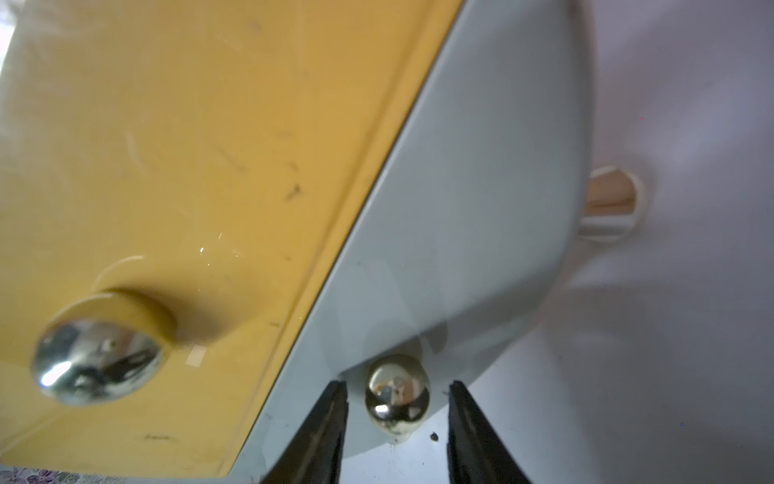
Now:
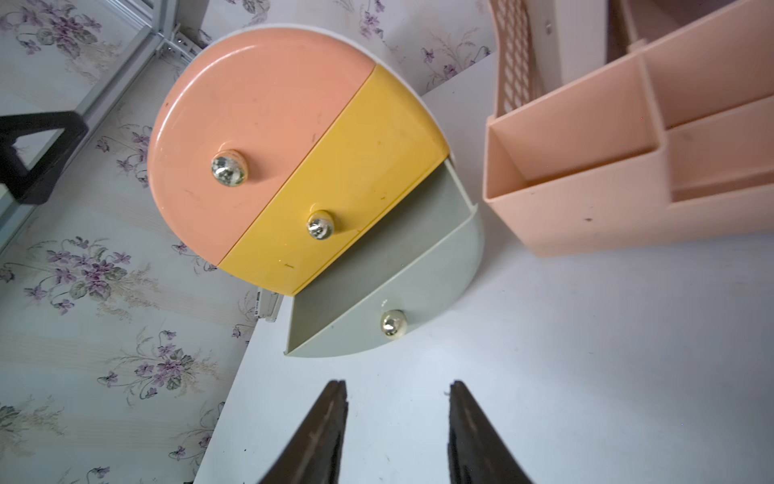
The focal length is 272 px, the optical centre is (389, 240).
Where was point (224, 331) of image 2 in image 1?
out of view
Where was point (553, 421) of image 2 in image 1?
out of view
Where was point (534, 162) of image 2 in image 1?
out of view
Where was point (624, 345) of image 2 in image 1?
out of view
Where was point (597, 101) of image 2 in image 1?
out of view
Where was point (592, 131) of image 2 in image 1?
out of view
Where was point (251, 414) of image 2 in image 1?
out of view
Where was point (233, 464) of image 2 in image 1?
out of view
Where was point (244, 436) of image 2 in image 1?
out of view
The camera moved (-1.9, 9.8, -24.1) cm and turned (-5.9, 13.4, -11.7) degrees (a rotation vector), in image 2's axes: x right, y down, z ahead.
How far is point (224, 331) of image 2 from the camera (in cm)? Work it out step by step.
In image 1: out of view, so can't triangulate
Depth by eye ≈ 58.9 cm
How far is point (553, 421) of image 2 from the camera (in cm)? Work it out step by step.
In image 1: out of view, so can't triangulate
Depth by eye ≈ 17.9 cm
